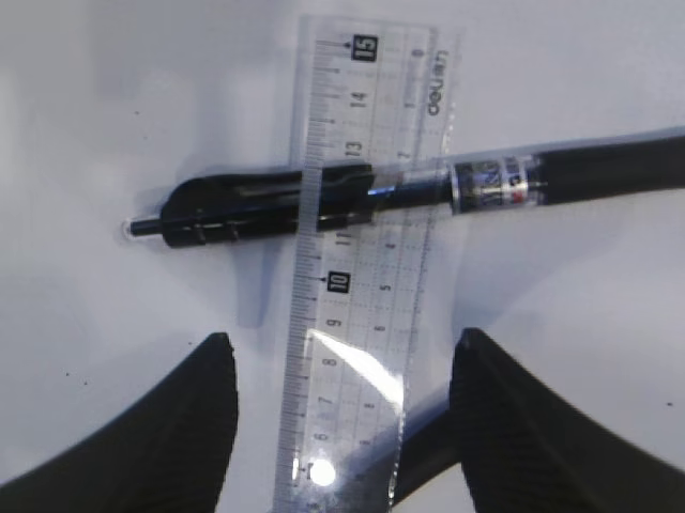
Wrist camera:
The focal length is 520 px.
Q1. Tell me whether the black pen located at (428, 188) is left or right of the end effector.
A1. Right

